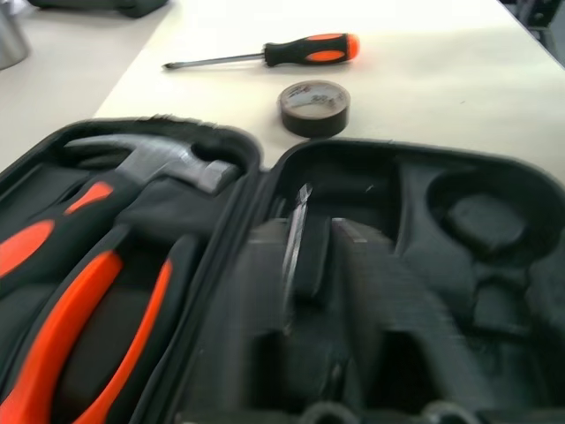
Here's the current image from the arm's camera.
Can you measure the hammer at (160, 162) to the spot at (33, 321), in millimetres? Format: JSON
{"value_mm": 98}

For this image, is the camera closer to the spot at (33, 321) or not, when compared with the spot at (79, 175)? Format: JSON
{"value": true}

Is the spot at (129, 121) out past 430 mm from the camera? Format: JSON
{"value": false}

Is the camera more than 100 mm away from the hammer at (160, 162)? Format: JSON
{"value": true}

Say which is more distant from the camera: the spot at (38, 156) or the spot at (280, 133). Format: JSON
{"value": "spot at (280, 133)"}

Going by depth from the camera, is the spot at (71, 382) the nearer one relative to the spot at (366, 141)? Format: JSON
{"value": true}

